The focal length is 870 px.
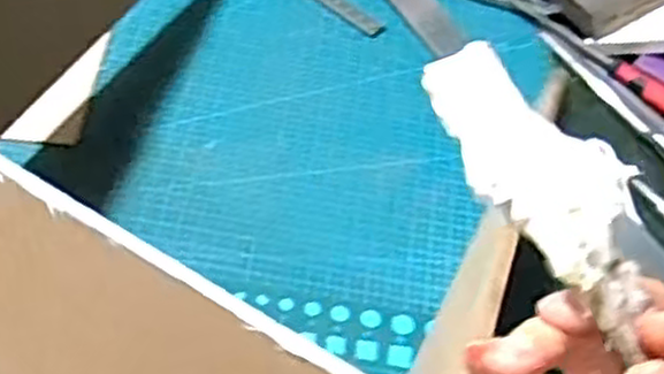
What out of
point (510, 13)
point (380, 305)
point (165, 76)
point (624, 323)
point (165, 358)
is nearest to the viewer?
point (624, 323)

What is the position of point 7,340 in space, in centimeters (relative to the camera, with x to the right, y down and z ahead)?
(-9.6, 4.5, 26.1)

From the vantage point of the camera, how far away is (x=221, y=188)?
0.468 meters

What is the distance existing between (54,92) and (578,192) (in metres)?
0.349

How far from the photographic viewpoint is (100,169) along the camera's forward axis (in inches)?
18.29

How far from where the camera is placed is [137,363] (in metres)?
0.250

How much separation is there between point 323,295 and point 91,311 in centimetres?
20.0

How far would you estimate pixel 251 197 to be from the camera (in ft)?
1.534

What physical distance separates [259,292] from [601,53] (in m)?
0.273

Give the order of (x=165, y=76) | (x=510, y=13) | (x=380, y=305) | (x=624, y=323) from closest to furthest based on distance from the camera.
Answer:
(x=624, y=323) < (x=380, y=305) < (x=165, y=76) < (x=510, y=13)

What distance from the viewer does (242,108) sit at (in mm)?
506

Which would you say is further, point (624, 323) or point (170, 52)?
point (170, 52)

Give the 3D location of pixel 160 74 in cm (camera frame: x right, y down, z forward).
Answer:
(-10.2, -6.7, 51.7)

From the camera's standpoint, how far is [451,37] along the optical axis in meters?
0.550

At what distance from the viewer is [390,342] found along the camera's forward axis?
422 mm

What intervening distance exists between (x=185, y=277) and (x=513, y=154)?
93 mm

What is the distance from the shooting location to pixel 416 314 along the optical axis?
431 millimetres

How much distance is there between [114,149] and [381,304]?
0.169 m

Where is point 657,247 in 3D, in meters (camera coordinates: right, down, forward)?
(0.178, 0.033, 0.480)

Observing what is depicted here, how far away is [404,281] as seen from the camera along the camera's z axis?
17.48 inches

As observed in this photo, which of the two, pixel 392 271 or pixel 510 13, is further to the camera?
pixel 510 13

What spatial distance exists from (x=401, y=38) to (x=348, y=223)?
0.150 metres

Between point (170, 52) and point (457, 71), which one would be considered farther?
point (170, 52)
